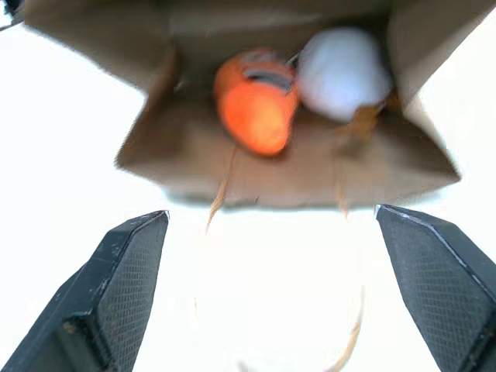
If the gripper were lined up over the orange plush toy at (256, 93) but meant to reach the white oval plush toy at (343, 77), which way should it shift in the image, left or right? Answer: Right
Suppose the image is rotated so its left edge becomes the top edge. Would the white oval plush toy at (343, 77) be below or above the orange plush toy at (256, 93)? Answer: Below
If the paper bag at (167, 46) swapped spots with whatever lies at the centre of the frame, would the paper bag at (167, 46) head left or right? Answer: Right
